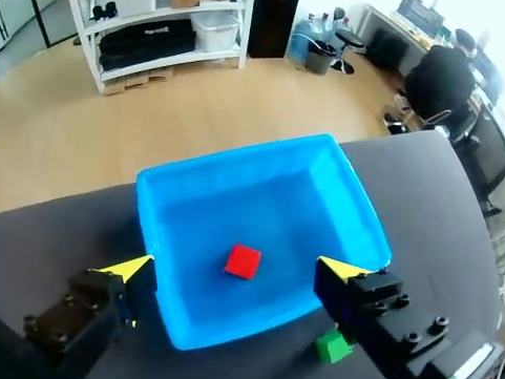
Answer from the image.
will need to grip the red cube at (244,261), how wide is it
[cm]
Around 3 centimeters.
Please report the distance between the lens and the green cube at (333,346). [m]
Around 0.17 meters.
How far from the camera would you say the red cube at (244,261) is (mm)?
Around 206 millimeters.
